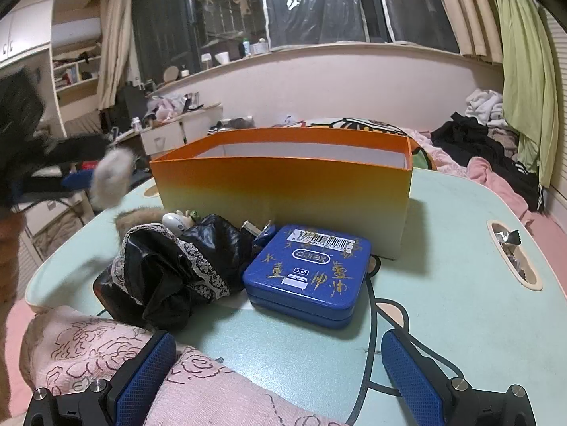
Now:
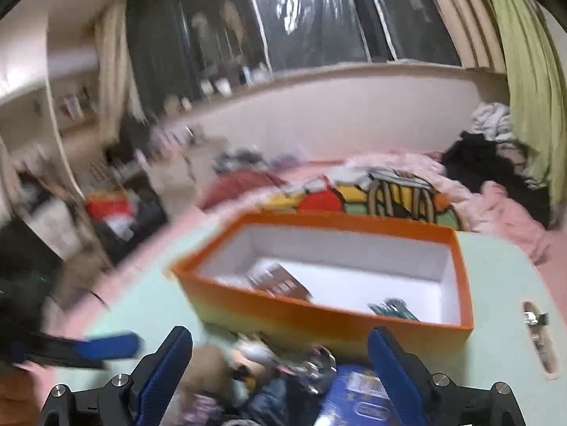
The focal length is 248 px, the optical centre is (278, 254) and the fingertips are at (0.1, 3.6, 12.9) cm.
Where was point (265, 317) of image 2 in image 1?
[223, 187]
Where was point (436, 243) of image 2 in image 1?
[390, 151]
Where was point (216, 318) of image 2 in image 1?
[181, 201]
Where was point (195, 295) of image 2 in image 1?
[166, 180]
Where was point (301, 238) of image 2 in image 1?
[269, 150]
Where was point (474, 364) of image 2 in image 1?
[436, 252]
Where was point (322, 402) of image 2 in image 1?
[260, 249]
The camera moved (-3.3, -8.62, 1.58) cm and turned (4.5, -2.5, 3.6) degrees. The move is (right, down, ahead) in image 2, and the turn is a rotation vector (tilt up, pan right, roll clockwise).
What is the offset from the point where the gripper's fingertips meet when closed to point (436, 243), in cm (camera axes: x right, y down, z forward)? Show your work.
Same point in image 1: (390, 151)
Lens distortion: too large to triangulate
Depth by eye ≈ 20.3 cm
Right of the camera ≈ 15.2 cm
Down from the camera ≈ -1.1 cm
From the fingertips = (right, down, depth) - fingertips = (15.2, -1.1, 20.3) - (0.1, 3.6, 12.9) = (15.1, -4.7, 7.4) cm
Would closing now pinch that exact spot? no
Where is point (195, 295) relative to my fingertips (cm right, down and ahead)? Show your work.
Same point in image 1: (166, 180)
Lens distortion: too large to triangulate
Depth by eye ≈ 21.3 cm
Right of the camera ≈ -7.4 cm
Down from the camera ≈ 3.6 cm
From the fingertips = (right, down, depth) - fingertips = (-7.4, 3.6, 21.3) - (0.1, 3.6, 12.9) = (-7.5, 0.0, 8.4) cm
Would closing now pinch that exact spot? no
